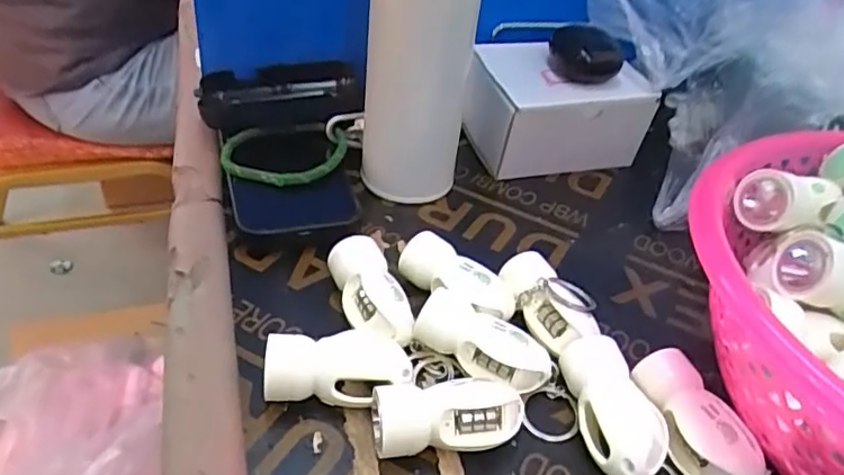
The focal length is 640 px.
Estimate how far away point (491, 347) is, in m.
0.300
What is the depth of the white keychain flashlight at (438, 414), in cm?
27.7
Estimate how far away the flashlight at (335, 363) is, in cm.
29.5
